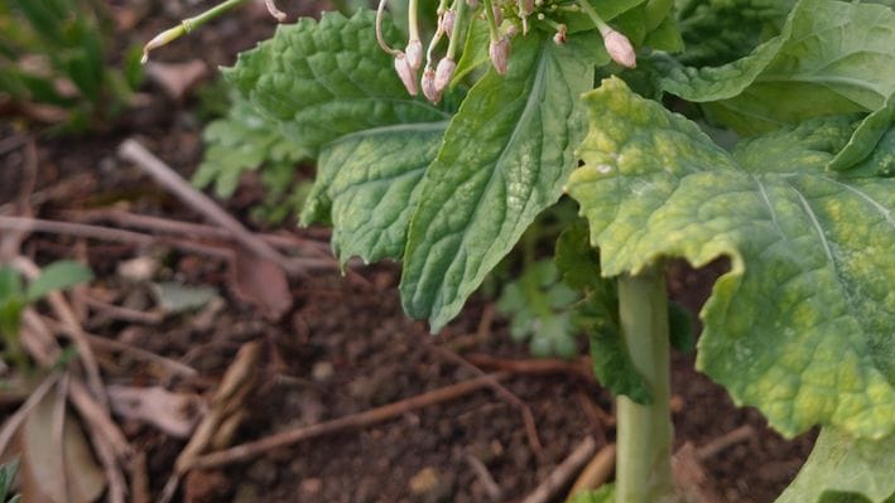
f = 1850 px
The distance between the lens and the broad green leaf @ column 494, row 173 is 400 millimeters.
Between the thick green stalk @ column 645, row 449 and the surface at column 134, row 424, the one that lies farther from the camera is the surface at column 134, row 424.
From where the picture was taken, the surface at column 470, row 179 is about 400 millimeters away.
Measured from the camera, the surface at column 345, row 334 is 595 millimeters away.
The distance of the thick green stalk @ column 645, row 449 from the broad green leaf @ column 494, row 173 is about 98 millimeters.
